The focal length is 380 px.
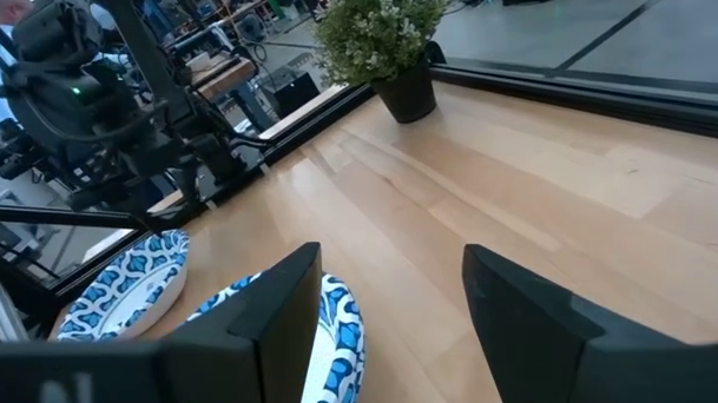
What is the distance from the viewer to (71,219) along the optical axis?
0.576m

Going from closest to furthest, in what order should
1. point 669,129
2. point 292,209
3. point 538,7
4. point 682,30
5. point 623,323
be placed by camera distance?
point 623,323
point 669,129
point 292,209
point 682,30
point 538,7

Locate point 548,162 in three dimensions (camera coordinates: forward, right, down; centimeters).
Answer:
(35.9, 18.1, -3.8)

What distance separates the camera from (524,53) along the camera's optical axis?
258.7 centimetres

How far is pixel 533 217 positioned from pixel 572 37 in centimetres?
270.7

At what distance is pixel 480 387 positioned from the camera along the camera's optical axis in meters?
0.235

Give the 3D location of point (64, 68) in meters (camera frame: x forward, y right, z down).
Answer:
(0.390, -0.303, -0.136)

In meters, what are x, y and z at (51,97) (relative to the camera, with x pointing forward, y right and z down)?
(0.368, -0.298, -0.101)

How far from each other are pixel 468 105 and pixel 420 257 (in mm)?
266

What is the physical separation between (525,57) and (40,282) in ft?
9.074

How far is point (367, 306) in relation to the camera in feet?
1.077

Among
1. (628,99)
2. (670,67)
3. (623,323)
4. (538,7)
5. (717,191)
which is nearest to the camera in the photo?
(623,323)

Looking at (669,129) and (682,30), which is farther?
(682,30)

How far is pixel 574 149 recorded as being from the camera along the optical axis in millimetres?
355

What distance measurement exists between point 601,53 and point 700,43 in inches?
17.19

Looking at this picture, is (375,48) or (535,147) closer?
(535,147)

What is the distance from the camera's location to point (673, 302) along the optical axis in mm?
219

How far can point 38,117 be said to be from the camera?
373 mm

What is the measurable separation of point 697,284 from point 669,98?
18.0 centimetres

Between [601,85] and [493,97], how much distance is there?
0.141m

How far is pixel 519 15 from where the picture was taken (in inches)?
125.21

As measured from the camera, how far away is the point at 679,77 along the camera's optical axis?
5.528ft

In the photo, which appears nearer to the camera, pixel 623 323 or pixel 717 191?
pixel 623 323
